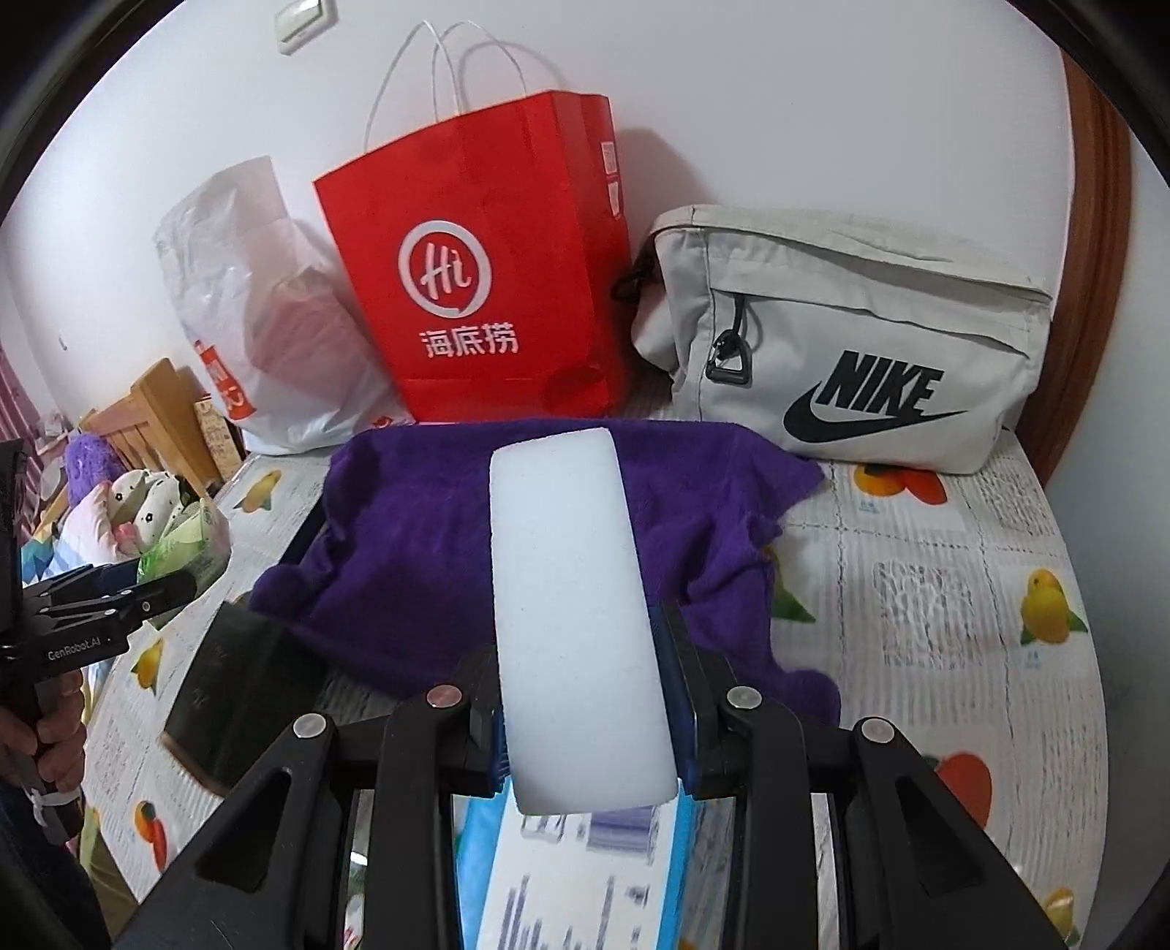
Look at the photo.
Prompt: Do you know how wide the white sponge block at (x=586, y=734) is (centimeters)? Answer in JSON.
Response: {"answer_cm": 3.1}

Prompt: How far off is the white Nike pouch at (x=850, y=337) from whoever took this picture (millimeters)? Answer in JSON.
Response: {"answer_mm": 247}

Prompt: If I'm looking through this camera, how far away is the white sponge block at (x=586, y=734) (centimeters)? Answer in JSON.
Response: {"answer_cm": 7.6}

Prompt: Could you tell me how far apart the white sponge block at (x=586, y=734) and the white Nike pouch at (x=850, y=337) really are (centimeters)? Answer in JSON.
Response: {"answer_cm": 28.3}

